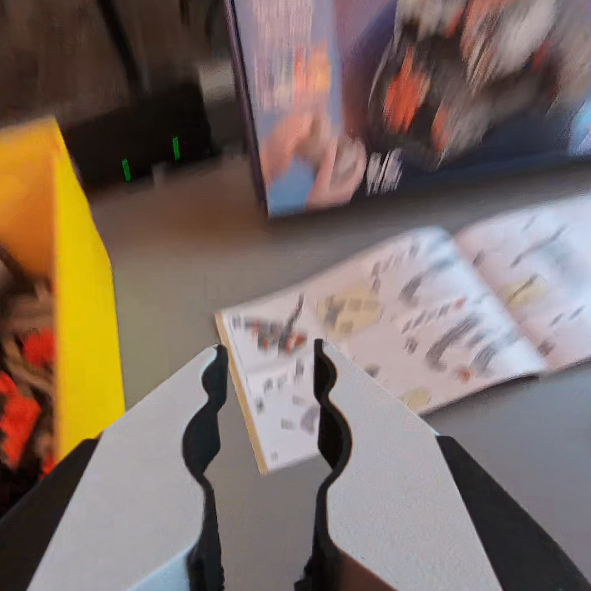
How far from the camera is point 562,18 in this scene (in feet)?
1.076

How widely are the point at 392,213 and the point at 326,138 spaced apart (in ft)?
0.265

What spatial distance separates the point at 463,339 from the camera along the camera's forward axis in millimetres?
276

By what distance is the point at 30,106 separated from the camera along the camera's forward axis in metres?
2.209

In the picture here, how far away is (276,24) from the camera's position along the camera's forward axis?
31.8 centimetres

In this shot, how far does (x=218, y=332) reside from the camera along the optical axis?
0.320 metres

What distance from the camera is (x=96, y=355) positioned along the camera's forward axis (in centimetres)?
25.0

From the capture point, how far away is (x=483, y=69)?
13.13 inches

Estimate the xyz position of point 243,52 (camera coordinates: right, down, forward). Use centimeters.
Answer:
(-3.5, -14.5, 32.1)

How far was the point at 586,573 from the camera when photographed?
0.198 meters

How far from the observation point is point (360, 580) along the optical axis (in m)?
0.061

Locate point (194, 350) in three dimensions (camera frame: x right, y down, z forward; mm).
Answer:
(-72, 43, 310)

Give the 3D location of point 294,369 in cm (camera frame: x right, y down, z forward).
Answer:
(-0.2, 5.2, 29.0)
